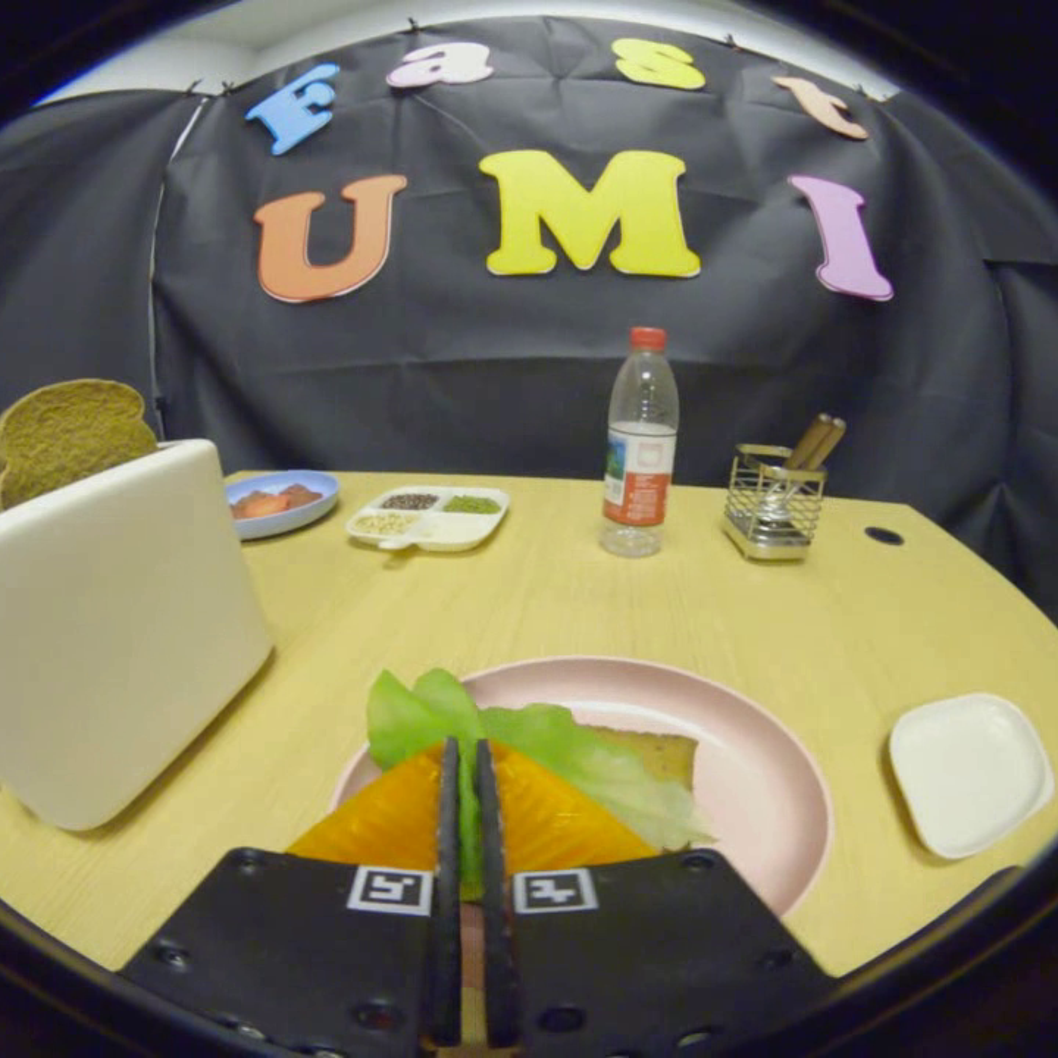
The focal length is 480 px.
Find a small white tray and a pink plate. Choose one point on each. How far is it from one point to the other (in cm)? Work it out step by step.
Small white tray: pixel (434, 531), depth ≈ 47.9 cm
Pink plate: pixel (760, 788), depth ≈ 16.0 cm
Offset across the image ≈ 22.9 cm
Depth offset = 47.9 − 16.0 = 31.9 cm
Total distance = √(offset across the image² + depth offset²) = √(22.9² + 31.9²) = 39.3 cm
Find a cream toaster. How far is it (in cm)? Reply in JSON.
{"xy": [87, 570], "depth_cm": 14.2}
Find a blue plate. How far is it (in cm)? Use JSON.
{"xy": [257, 526], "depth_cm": 47.8}
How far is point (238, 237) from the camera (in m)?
0.66
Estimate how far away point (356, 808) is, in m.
0.09
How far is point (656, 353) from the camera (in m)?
0.37
